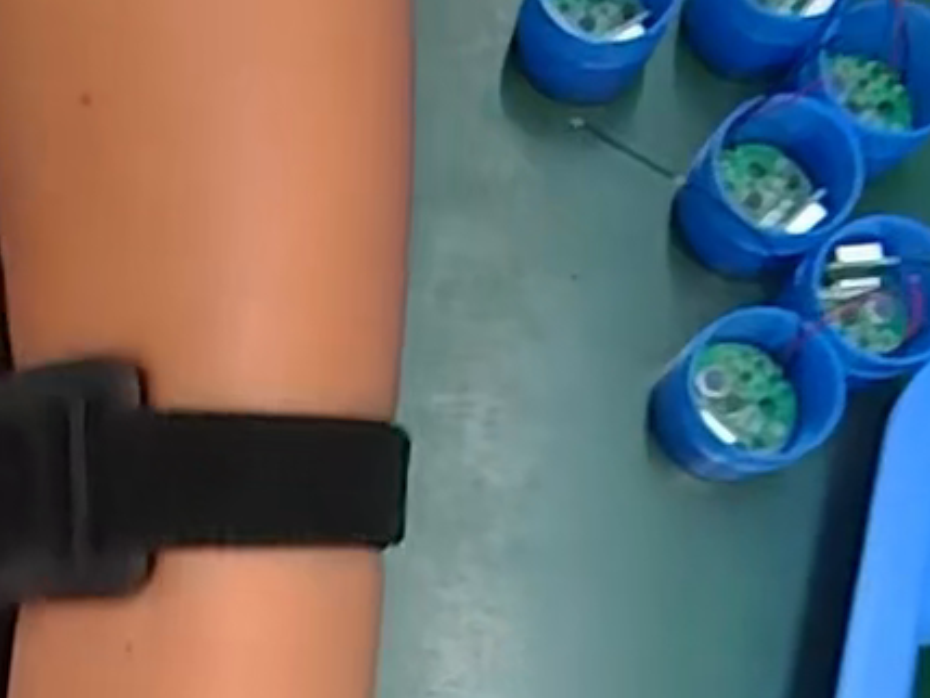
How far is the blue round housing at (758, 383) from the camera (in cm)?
27.7
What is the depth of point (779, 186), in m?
0.271
